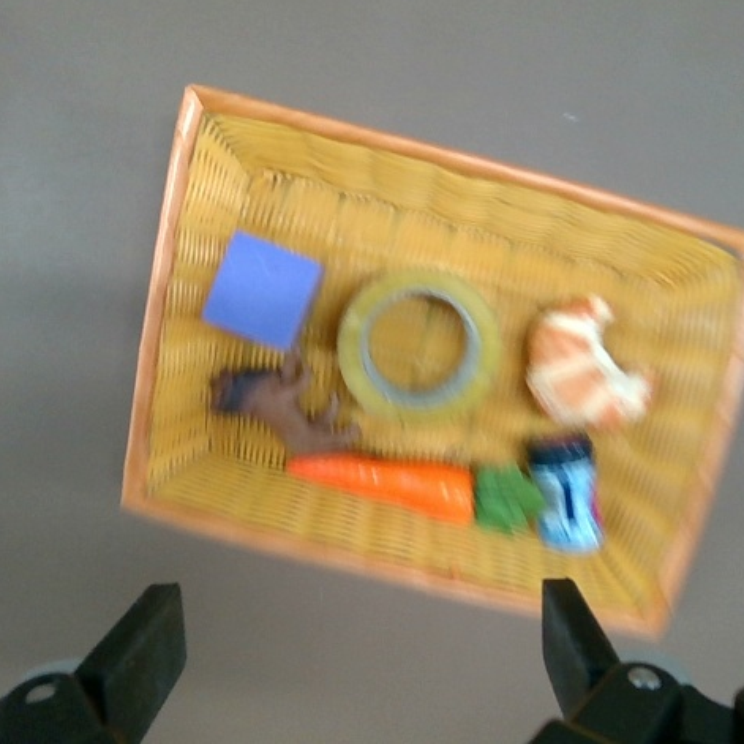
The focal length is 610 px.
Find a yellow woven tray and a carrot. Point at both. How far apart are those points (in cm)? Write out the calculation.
Yellow woven tray: at (372, 202), depth ≈ 44.4 cm
Carrot: at (438, 490), depth ≈ 44.4 cm
Difference in the image plane ≈ 21.4 cm
Depth difference = 44.4 - 44.4 = 0.0 cm
Distance = sqrt(difference in the image plane^2 + depth difference^2) = sqrt(21.4^2 + 0.0^2) = 21.4 cm
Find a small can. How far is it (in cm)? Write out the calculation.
Pixel: (564, 474)
Opposite edges: (559, 438), (572, 549)
Size in pixels = sqrt((572 - 559)^2 + (549 - 438)^2) = 112 px
Actual size ≈ 8.0 cm
Depth = focal length * actual size / size in pixels = 610 * 8.0 / 112 = 43.6 cm
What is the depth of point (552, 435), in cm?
46.7
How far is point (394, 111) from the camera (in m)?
0.441
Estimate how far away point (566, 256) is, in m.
0.453
